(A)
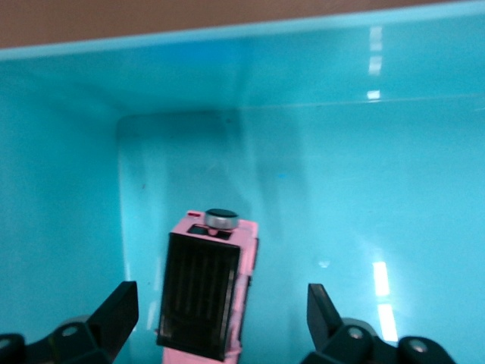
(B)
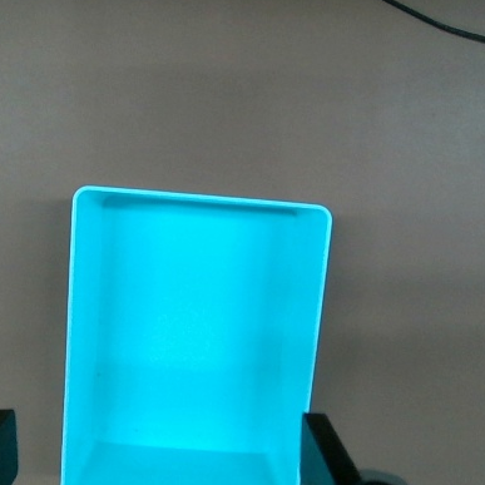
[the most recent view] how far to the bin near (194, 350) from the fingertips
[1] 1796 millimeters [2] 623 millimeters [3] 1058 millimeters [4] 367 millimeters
4

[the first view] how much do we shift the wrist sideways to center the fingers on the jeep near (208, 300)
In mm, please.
left: 7 millimeters

